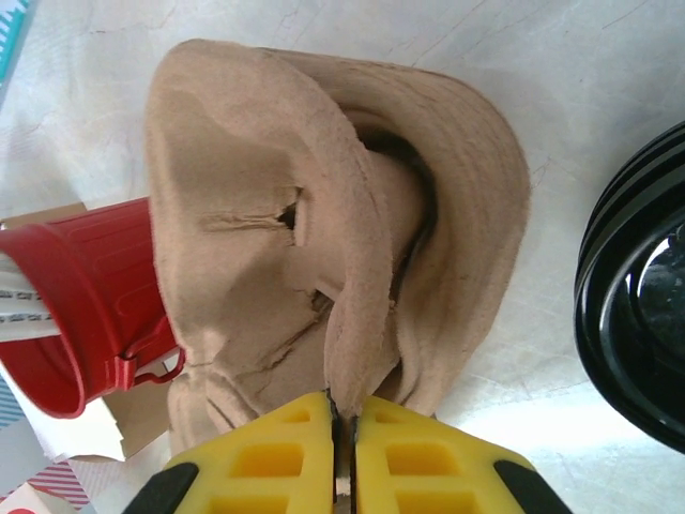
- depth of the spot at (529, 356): 7 inches
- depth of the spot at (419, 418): 3 inches
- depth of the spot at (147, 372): 8 inches
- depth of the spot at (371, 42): 7 inches
